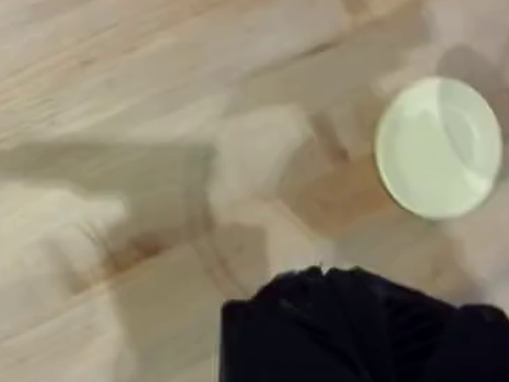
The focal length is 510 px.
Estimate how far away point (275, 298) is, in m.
0.172
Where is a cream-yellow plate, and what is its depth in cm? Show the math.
Pixel: (438, 155)
Opposite edges: (438, 77), (438, 218)
Size in pixels = 218 - 77 = 141 px
Physical size ≈ 11.5 cm
Depth = focal length * physical size / size in pixels = 510 * 11.5 / 141 = 41.6 cm
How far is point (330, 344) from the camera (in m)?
0.154
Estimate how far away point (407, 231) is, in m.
0.423
